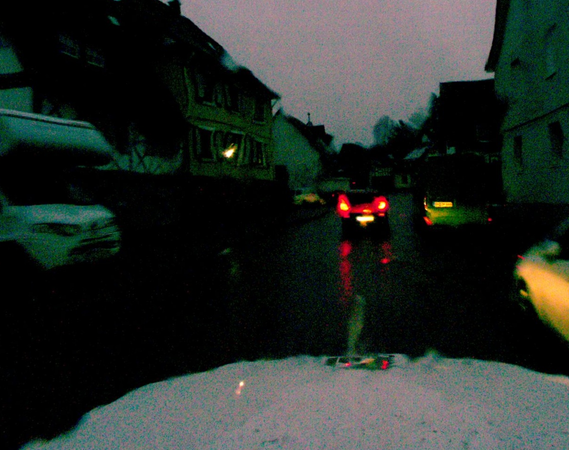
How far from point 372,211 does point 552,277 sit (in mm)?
10983

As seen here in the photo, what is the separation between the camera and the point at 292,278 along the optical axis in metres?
7.80

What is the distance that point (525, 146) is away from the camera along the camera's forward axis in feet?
47.6

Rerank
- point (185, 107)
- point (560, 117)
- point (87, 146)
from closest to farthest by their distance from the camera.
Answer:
1. point (87, 146)
2. point (560, 117)
3. point (185, 107)

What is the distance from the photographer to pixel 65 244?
7866mm

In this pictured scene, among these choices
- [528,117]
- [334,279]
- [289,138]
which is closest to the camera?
[334,279]

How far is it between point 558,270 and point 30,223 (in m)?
7.41

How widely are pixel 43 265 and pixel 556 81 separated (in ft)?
41.6

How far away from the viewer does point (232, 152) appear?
2556 centimetres

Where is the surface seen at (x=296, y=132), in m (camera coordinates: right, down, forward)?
(1.38, -9.56, 47.06)

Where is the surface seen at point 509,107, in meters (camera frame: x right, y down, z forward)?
(8.53, -4.38, 15.88)

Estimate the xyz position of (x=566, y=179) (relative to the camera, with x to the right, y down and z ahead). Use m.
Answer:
(7.70, -1.19, 11.34)

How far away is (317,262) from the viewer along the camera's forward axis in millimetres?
9481

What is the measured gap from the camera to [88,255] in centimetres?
825

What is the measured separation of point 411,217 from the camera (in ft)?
41.5

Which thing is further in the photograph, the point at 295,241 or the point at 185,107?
the point at 185,107

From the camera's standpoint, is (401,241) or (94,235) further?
(401,241)

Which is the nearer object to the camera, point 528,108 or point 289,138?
point 528,108

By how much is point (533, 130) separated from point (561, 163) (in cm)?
246

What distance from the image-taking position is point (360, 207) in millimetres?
14645

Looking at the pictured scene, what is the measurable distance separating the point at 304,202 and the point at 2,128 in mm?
27292

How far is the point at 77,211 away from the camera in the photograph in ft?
27.4

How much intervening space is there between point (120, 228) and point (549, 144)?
11578 mm
